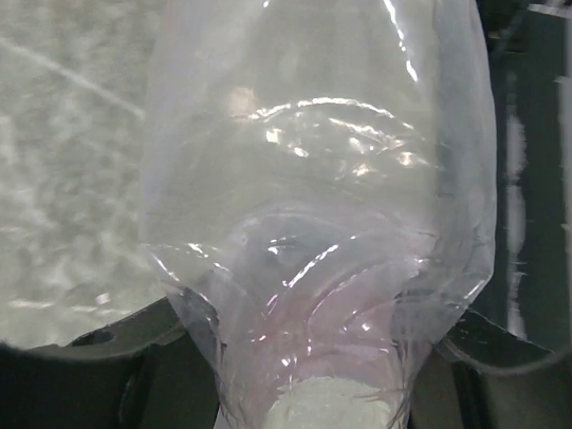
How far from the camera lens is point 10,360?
0.036 meters

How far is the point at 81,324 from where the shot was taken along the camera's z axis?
1.174 feet

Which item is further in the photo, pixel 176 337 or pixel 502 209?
pixel 502 209

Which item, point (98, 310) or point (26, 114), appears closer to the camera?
point (98, 310)

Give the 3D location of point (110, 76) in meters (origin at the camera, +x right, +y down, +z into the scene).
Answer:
(-0.145, -0.116, 0.399)

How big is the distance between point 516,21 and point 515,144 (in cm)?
12.8

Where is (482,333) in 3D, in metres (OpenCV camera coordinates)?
(0.033, 0.020, 0.074)

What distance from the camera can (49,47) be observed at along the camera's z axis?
404 mm

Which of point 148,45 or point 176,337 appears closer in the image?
point 176,337

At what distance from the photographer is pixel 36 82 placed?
397 mm

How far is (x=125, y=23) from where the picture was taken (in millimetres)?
410

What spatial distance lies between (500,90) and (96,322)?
393mm

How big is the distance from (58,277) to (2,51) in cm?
19.6

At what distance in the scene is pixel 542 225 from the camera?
0.375 meters

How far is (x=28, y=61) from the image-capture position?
0.401 meters

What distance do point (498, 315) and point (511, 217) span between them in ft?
0.281

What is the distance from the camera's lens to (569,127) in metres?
0.395

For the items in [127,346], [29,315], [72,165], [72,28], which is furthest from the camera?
[72,28]

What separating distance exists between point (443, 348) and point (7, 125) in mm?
411

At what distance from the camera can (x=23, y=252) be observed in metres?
0.368

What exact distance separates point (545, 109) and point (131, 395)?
449 mm

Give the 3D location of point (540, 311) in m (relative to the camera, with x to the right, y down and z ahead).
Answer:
(0.214, 0.082, 0.360)

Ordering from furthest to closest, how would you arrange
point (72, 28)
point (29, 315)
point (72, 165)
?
point (72, 28), point (72, 165), point (29, 315)
